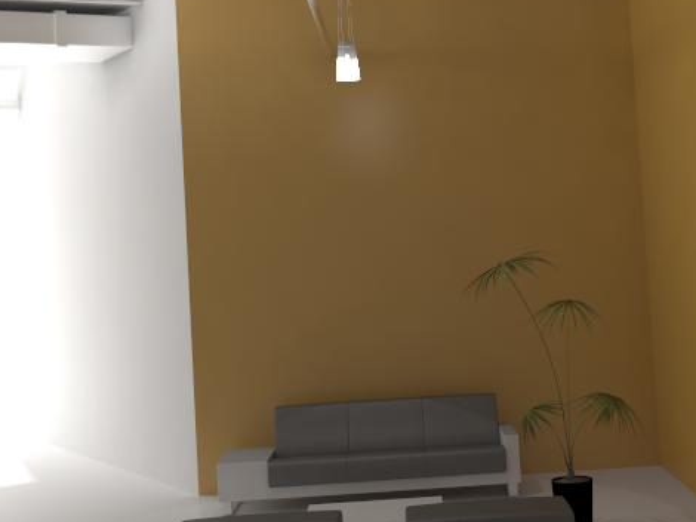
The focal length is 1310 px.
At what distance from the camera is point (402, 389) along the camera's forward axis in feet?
38.1

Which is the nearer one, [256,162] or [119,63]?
[256,162]

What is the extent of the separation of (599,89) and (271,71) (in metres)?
2.91

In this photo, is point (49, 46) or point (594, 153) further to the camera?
point (49, 46)

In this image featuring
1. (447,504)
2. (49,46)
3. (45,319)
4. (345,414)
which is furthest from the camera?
(45,319)

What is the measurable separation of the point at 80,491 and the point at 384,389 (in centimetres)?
300

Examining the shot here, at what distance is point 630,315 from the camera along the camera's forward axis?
37.8 feet

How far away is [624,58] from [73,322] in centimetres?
685

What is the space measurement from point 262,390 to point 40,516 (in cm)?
208

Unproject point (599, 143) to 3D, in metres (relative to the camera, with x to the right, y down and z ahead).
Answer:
(2.23, -1.04, 11.51)

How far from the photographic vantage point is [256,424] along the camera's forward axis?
459 inches

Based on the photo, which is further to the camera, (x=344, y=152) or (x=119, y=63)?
(x=119, y=63)

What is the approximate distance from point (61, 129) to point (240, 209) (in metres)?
4.10

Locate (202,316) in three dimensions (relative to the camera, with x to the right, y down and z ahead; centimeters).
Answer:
(-126, 48, 1166)

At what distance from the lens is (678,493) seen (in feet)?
33.6

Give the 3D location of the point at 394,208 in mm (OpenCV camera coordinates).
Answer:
(414, -466, 11585)

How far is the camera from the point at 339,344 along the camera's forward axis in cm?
1162

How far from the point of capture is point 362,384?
11614 millimetres

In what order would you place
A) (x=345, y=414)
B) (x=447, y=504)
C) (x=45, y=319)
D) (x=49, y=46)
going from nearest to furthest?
(x=447, y=504) → (x=345, y=414) → (x=49, y=46) → (x=45, y=319)

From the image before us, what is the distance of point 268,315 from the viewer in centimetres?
1163

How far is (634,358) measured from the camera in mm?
11515

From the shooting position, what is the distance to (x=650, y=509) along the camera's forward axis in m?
9.73

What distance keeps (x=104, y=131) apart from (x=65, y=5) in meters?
1.55
